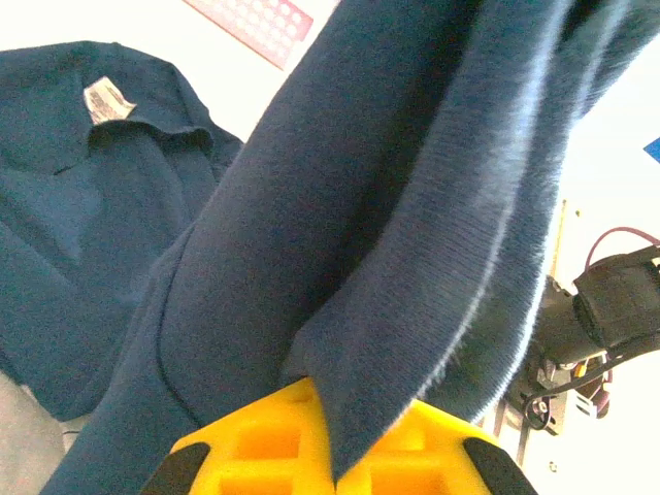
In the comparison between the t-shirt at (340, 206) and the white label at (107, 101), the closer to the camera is the t-shirt.
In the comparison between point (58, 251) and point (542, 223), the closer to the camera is point (542, 223).
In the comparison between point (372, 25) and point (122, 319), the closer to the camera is point (372, 25).
